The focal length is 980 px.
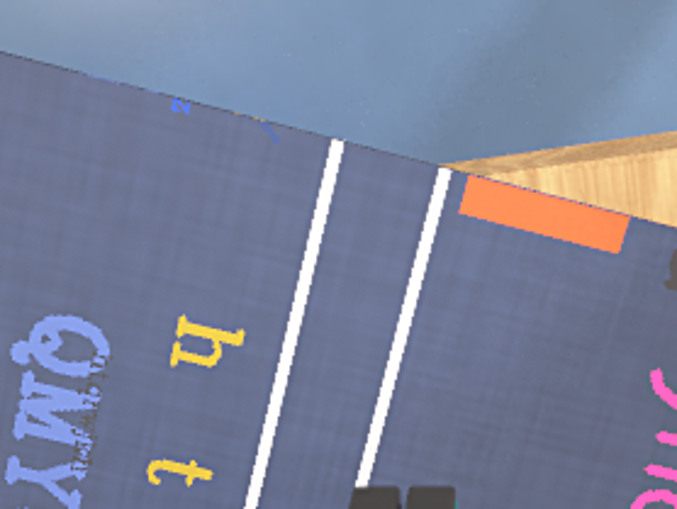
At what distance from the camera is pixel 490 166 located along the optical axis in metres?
0.25

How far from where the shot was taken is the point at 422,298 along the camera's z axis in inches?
9.77

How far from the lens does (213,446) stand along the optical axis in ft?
0.88

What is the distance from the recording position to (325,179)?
0.24 m

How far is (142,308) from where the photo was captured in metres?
0.26

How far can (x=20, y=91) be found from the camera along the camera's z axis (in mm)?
246
